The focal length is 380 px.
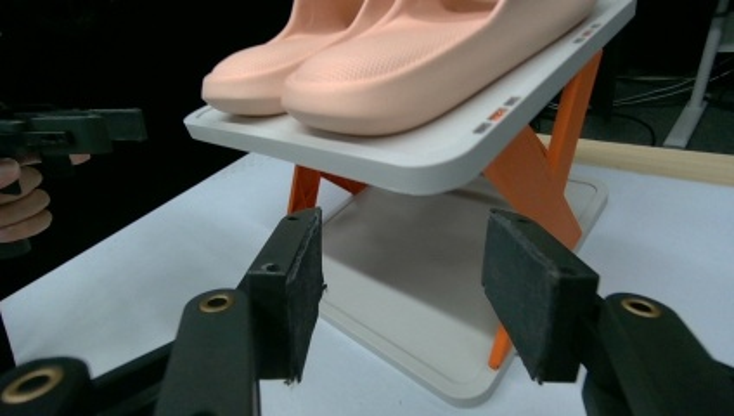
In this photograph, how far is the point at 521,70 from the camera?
7.62 inches

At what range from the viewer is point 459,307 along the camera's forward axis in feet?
0.94

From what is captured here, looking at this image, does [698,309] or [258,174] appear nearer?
[698,309]

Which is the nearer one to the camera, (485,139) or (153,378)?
(153,378)

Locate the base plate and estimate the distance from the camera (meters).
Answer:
(416, 286), 0.314 meters

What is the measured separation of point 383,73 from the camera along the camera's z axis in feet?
0.53

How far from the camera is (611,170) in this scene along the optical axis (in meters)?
0.39

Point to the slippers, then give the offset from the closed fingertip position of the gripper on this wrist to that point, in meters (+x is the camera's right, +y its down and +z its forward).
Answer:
(390, 59), offset (0.002, -0.072, 0.054)

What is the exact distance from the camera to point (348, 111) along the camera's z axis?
6.39 inches

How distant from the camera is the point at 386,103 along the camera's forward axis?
0.16m

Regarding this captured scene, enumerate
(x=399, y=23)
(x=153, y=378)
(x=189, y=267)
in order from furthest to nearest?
(x=189, y=267)
(x=399, y=23)
(x=153, y=378)

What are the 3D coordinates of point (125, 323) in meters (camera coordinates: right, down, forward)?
(-0.246, 0.118, 0.381)

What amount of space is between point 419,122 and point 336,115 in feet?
0.12

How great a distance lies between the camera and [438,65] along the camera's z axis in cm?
16.6

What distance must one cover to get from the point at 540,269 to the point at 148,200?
3.666 feet

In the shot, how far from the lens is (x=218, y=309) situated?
0.216 ft

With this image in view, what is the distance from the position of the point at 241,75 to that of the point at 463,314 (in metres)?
0.22

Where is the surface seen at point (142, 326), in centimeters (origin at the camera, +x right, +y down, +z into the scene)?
(-22.3, 11.8, 37.2)

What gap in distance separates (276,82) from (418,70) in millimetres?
94
